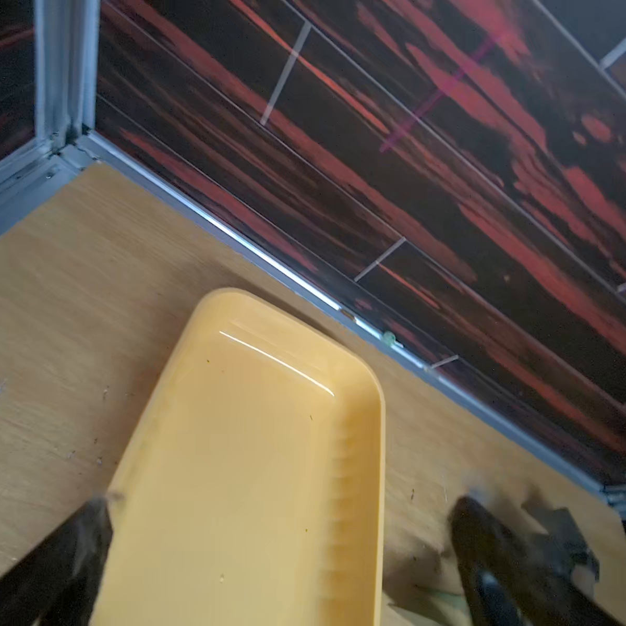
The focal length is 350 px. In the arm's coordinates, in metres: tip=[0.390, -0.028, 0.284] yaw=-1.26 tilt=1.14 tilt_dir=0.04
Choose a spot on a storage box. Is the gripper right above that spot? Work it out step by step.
Storage box: pixel (377, 418)
Where the gripper would land: (108, 553)
Offset right in the image ≈ 0.255 m
Offset up in the image ≈ 0.128 m
Image right, in the arm's axes = (cos(yaw), sin(yaw)) = (cos(-1.26), sin(-1.26)) = (0.306, -0.952)
Image up, in the arm's axes = (-sin(yaw), cos(yaw)) = (0.952, 0.306)
Move = offset right * image right + offset up * image up = 0.255 * (0.306, -0.952) + 0.128 * (0.952, 0.306) = (0.200, -0.204) m
Target = tip + move = (0.390, -0.028) + (0.200, -0.204) = (0.590, -0.232) m
Distance to move = sqrt(0.200^2 + (-0.204)^2) = 0.286 m
Lined up (within 0.02 m)? 0.286 >= 0.02, so no
